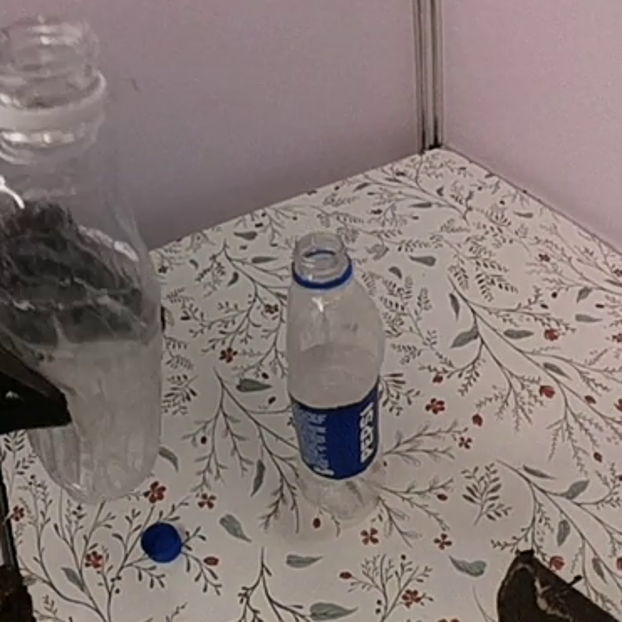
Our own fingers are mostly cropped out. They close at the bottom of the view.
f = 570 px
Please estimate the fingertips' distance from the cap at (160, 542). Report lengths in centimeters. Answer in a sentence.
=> The Euclidean distance from the gripper fingertips to the cap at (160, 542) is 34.4 cm.
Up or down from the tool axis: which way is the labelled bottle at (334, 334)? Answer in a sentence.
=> For pointing at the labelled bottle at (334, 334), the required vertical shift in the end effector's frame is down.
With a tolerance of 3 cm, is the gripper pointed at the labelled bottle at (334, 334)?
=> nope
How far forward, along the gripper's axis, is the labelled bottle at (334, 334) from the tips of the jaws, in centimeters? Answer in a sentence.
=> Ignoring sideways offset, the labelled bottle at (334, 334) is ahead of the fingertips along the gripper's pointing direction by 19.7 cm.
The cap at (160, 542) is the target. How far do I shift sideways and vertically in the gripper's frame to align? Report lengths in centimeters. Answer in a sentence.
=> To line the gripper up with the cap at (160, 542) in its own frame, it should move 7.4 cm left and 24.7 cm down.
